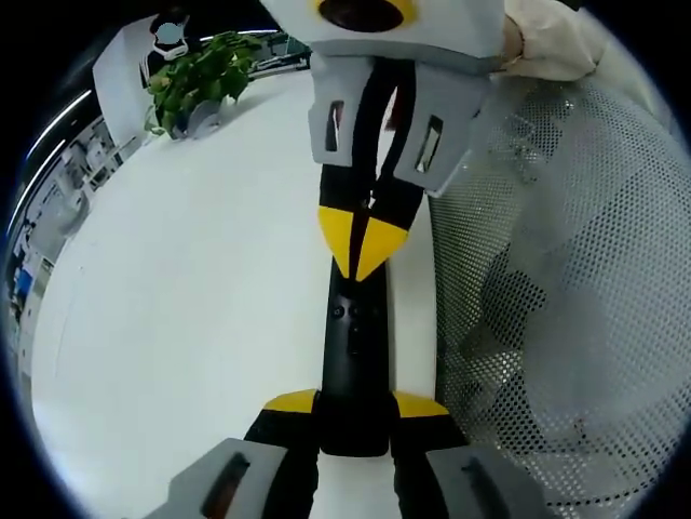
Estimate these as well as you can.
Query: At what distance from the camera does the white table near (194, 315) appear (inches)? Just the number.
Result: 5.9
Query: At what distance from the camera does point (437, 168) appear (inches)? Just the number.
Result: 3.5
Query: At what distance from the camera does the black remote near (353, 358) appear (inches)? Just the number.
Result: 4.8
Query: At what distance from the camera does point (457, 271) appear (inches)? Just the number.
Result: 6.7
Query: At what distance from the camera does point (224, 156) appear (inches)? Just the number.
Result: 11.4
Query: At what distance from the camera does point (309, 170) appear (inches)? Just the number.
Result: 9.6
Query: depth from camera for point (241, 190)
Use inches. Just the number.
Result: 9.0
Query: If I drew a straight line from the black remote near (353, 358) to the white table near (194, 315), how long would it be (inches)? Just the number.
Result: 5.3
